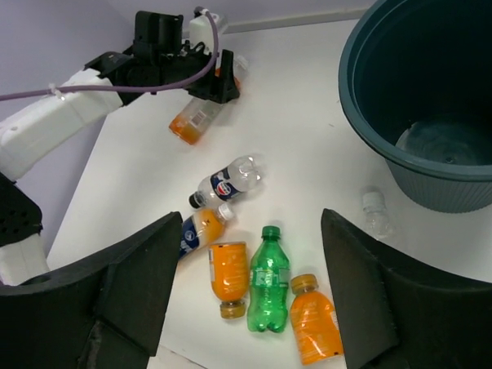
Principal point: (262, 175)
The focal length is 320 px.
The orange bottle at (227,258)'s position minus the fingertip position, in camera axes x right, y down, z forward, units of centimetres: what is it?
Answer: (-5.0, 11.0, 35.5)
